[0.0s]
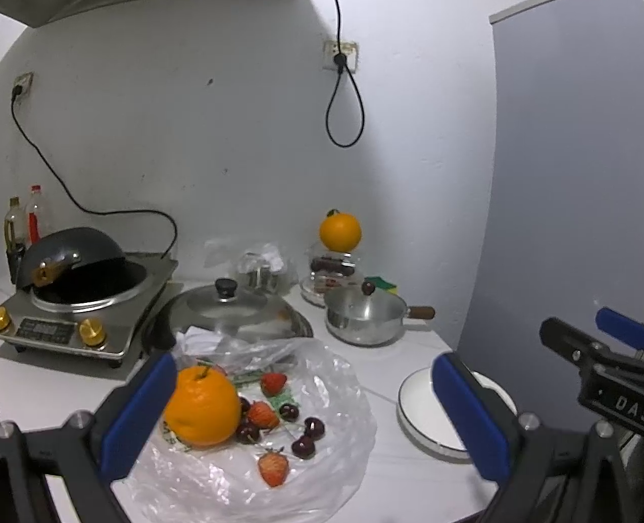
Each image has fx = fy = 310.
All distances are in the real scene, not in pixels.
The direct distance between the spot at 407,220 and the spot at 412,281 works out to 0.193 meters.
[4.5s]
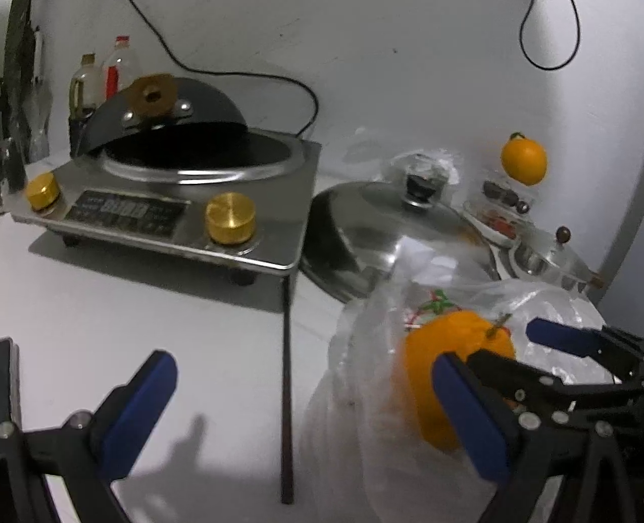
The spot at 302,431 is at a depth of 0.183 meters.
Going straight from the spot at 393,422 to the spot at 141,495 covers 0.149 meters.
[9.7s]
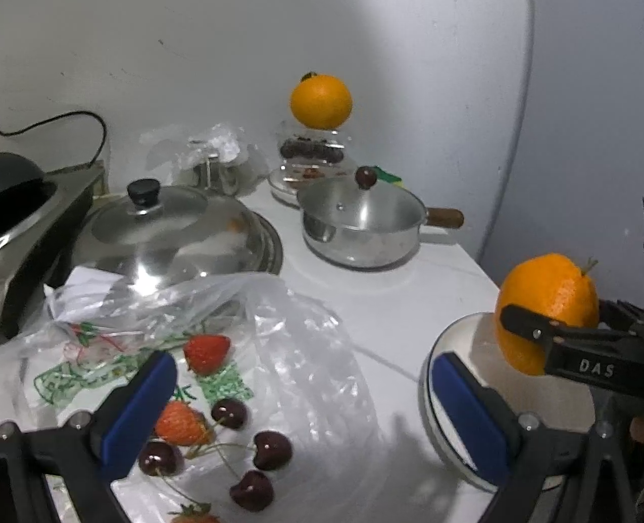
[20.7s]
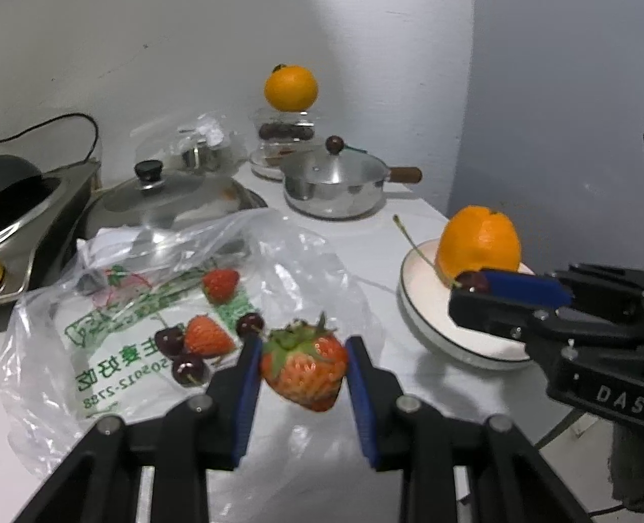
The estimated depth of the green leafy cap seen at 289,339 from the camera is 0.106 meters.
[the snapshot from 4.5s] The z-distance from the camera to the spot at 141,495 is 0.116 meters.
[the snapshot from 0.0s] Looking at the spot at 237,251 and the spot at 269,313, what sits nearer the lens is the spot at 269,313.
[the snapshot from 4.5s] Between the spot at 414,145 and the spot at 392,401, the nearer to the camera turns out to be the spot at 392,401.
